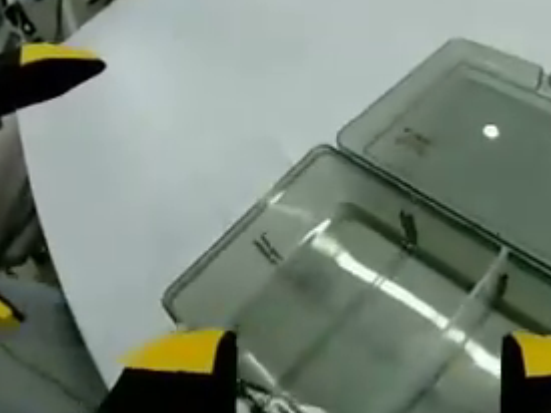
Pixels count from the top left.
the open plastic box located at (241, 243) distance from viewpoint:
8.2 in
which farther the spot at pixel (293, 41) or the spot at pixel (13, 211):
the spot at pixel (13, 211)
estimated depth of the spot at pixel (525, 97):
7.9 in
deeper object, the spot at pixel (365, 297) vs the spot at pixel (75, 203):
the spot at pixel (75, 203)
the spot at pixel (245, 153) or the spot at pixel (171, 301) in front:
the spot at pixel (171, 301)
